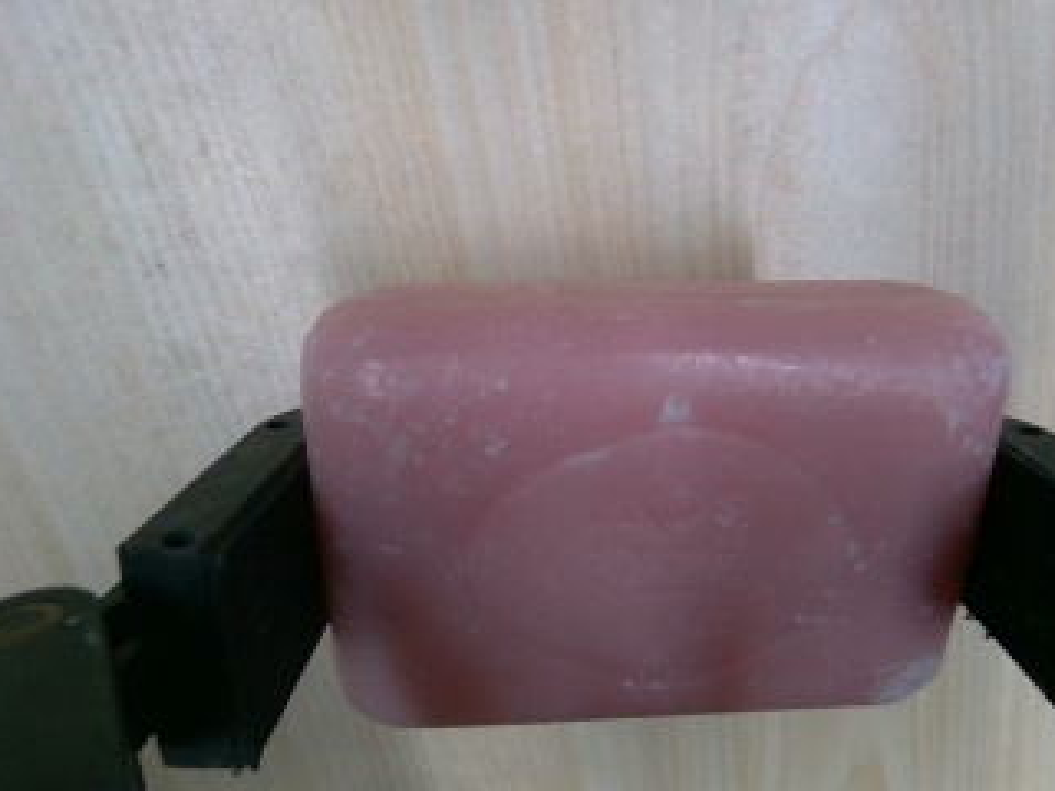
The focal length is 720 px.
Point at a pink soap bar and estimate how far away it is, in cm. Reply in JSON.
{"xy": [651, 476], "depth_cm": 7.0}
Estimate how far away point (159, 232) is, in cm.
11.1
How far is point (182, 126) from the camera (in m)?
0.106
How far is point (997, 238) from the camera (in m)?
0.124
